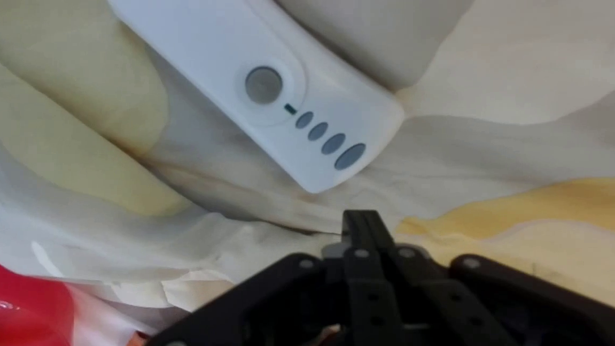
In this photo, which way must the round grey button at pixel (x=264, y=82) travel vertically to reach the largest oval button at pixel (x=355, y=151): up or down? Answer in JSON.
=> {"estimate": "down"}
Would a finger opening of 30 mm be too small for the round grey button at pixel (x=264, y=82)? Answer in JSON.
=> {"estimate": false}
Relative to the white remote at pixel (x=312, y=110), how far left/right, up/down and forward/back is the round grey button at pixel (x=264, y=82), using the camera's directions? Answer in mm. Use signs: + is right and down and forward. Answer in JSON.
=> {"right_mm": -20, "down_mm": -10, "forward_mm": -7}
